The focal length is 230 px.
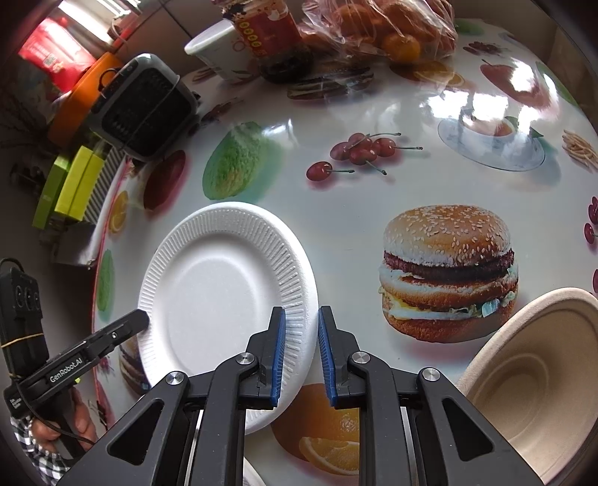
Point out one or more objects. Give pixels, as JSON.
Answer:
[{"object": "white cup", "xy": [217, 49]}, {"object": "beige bowl", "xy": [530, 377]}]

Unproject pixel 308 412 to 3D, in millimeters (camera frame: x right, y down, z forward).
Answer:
(7, 100, 122)

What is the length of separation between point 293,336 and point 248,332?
36mm

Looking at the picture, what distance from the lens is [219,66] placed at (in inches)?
8.31

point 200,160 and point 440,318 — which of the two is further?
point 200,160

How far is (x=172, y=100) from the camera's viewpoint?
0.206 meters

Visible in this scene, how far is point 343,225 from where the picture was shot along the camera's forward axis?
5.68 inches

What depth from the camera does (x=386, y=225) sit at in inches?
5.28

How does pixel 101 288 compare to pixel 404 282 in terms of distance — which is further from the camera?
pixel 101 288

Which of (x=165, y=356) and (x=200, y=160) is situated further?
(x=200, y=160)

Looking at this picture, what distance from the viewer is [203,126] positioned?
9.41 inches

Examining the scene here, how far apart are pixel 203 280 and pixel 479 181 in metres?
0.216

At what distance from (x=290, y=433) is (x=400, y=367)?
85 mm

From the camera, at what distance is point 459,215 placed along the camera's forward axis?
0.387 feet

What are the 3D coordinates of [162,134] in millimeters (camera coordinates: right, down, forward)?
(-177, -156, 232)

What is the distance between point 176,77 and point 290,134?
18.4 cm

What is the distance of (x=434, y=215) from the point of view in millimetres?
124

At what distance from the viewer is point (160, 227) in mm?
216
